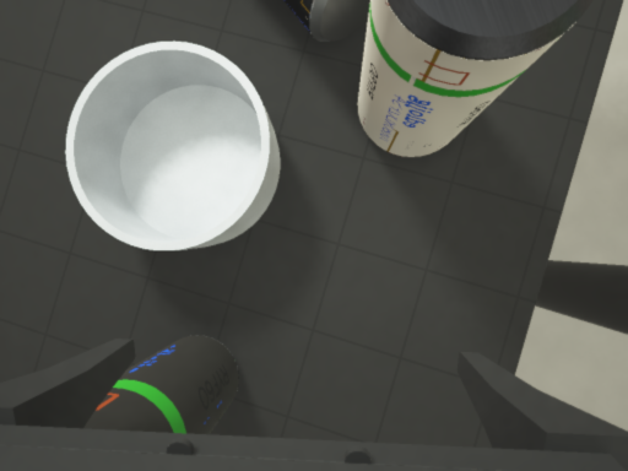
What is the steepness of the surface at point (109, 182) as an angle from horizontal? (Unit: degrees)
87°.

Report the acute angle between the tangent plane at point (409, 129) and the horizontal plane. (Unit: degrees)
90°.

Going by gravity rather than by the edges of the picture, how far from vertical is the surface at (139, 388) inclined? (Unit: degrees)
0°.

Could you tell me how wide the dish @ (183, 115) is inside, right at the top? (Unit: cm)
10.2 centimetres.

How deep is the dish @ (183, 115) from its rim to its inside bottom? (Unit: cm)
3.8 centimetres.

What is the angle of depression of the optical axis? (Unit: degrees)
85°.

